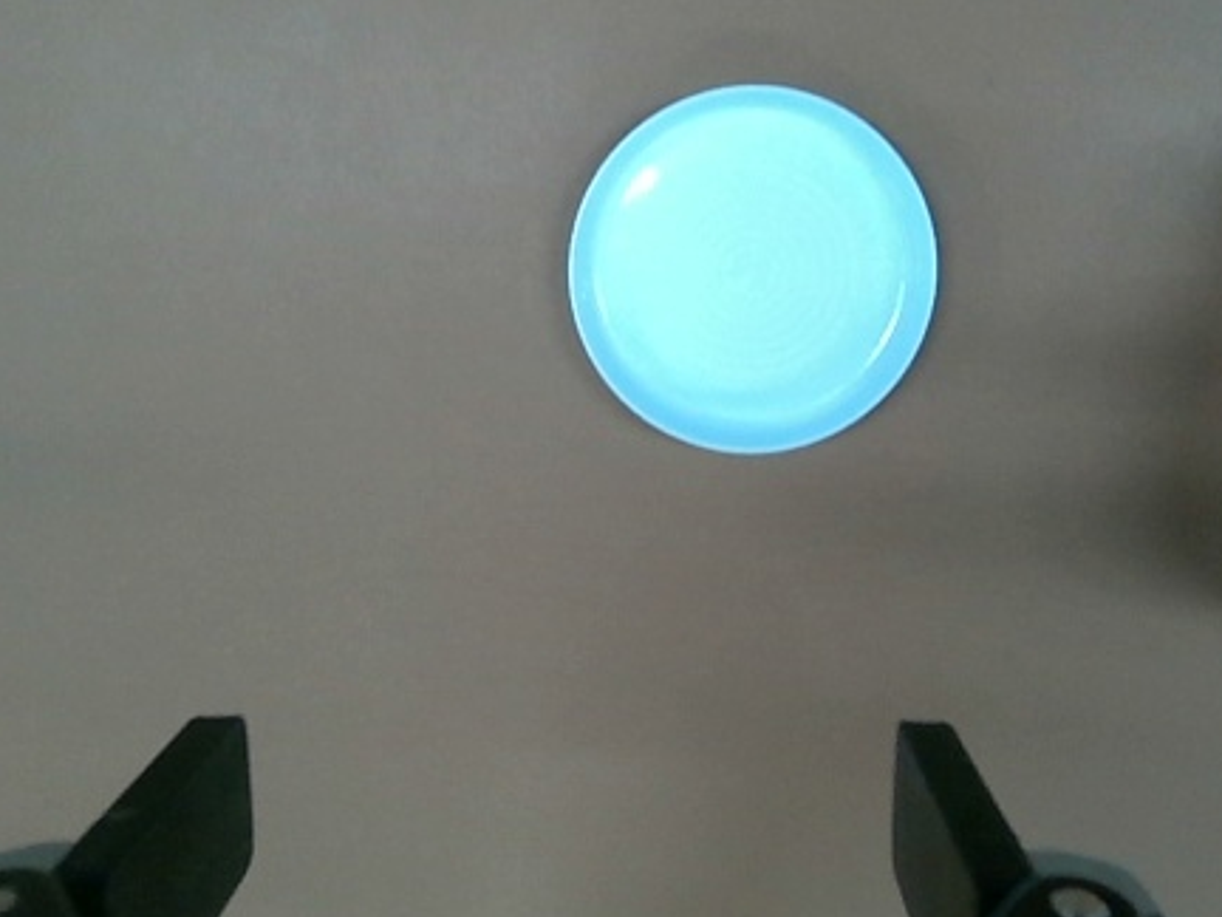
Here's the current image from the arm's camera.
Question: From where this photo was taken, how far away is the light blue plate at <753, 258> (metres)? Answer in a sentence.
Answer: The light blue plate at <753, 258> appears at a camera distance of 0.566 metres.

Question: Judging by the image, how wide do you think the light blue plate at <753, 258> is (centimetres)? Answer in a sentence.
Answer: The span of the light blue plate at <753, 258> from edge to edge is 18.6 centimetres.

